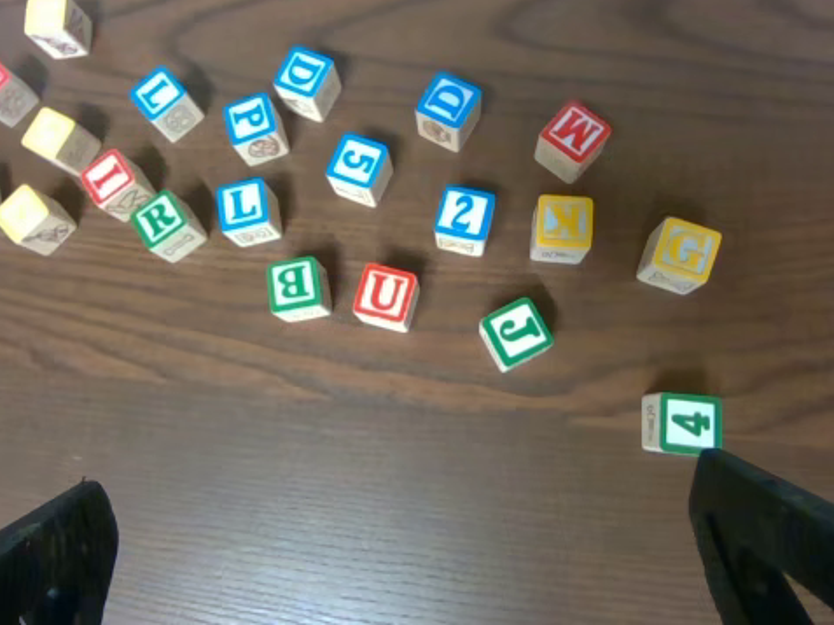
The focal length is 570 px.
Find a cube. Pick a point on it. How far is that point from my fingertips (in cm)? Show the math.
Where the fingertips would meet: at (383, 515), depth ≈ 9.5 cm
Cube: at (682, 245), depth ≈ 30.7 cm
Forward = object depth - fingertip depth = 30.7 - 9.5 = 21.2 cm
Right of the fingertips ≈ 16.2 cm
Down from the fingertips ≈ -6.8 cm
Straight-line distance = sqrt(forward^2 + right^2 + down^2) = sqrt(21.2^2 + 16.2^2 + (-6.8)^2) = 27.5 cm
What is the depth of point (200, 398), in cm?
35.7
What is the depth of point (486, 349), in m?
0.34
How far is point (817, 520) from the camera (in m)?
0.07
